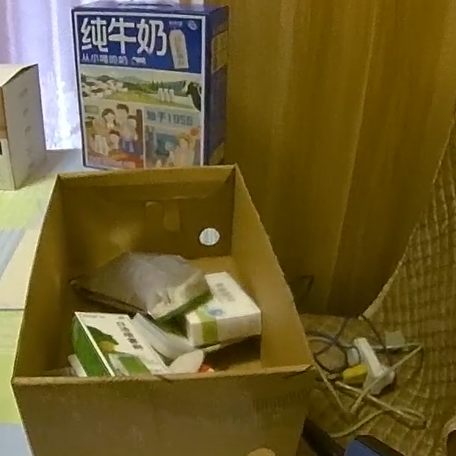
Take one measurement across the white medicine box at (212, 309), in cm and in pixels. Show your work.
Actual size ≈ 6.9 cm
Edges: (187, 314), (255, 303)
Size in the image = sqrt((255 - 187)^2 + (314 - 303)^2) = 69 px
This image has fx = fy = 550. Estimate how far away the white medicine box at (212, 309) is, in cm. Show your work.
Distance = focal length * actual size / size in the image = 550 * 6.9 / 69 = 55.0 cm
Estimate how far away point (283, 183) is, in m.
1.032
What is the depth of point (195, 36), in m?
0.712
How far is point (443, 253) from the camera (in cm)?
88.9
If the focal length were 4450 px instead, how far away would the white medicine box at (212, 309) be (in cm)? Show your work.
Distance = focal length * actual size / size in the image = 4450 * 6.9 / 69 = 445.0 cm
